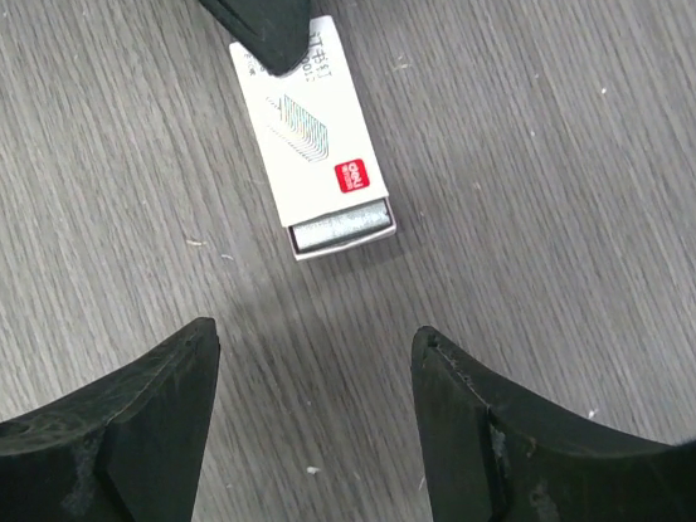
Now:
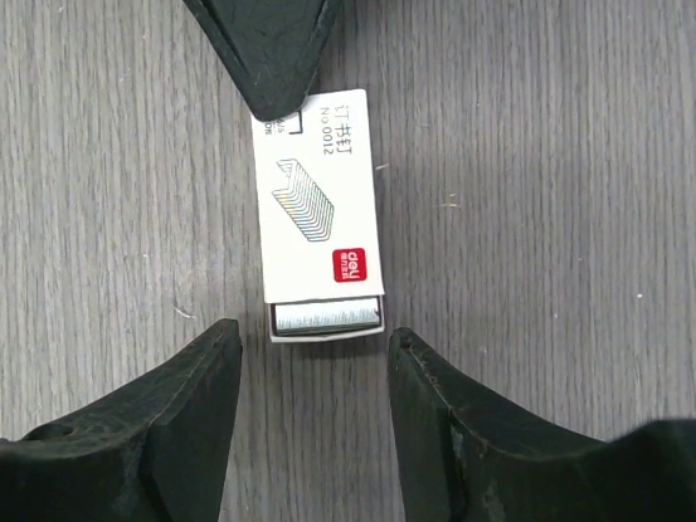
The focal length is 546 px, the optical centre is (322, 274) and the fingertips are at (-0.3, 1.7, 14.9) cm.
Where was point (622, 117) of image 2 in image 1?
out of view
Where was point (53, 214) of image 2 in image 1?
[52, 193]
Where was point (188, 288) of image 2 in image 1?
[191, 219]
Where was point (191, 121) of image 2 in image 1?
[148, 71]
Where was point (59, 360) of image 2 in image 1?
[97, 321]
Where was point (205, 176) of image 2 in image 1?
[175, 114]
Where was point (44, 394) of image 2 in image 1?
[92, 356]
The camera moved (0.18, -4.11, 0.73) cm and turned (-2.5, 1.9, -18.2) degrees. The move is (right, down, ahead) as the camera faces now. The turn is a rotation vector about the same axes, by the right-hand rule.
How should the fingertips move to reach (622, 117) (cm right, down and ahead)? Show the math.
Same point in image 1: out of view, so can't triangulate
Depth ≈ 15.9 cm
Right of the camera = (x − centre x) × depth ÷ focal length = (622 − 322) × 15.9 ÷ 546 = 8.7 cm
Down from the camera = (y − centre y) × depth ÷ focal length = (117 − 274) × 15.9 ÷ 546 = -4.6 cm
From the fingertips = (right, down, depth) − fingertips = (8.7, -4.6, 15.9) − (-0.3, 1.7, 14.9) = (9.0, -6.3, 1.0) cm
Between the fingers? no
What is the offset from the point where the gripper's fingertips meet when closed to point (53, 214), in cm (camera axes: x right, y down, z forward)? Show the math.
Same point in image 1: (52, 193)
Lens distortion: small
Without the rotation = (52, 193) rotated by (2.5, -1.9, 18.2) degrees = (70, 82)
Disparity in y = 82 − 214 = -132 px
Pixels from centre = 82 − 274 = -192 px
Depth = (focal length × move down − pixels from centre × move ahead) ÷ disparity = (546 × (-4.11) − (-192) × 0.73) ÷ (-132) = (-2244.06 − (-140.16)) ÷ (-132) = -2103.9 ÷ (-132) = 15.9 cm
Right of the camera = (x − centre x) × depth ÷ focal length = (53 − 322) × 15.9 ÷ 546 = -7.8 cm
Down from the camera = (y − centre y) × depth ÷ focal length = (214 − 274) × 15.9 ÷ 546 = -1.7 cm
From the fingertips = (right, down, depth) − fingertips = (-7.8, -1.7, 15.9) − (-0.3, 1.7, 14.9) = (-7.5, -3.4, 1.0) cm
Between the fingers? no
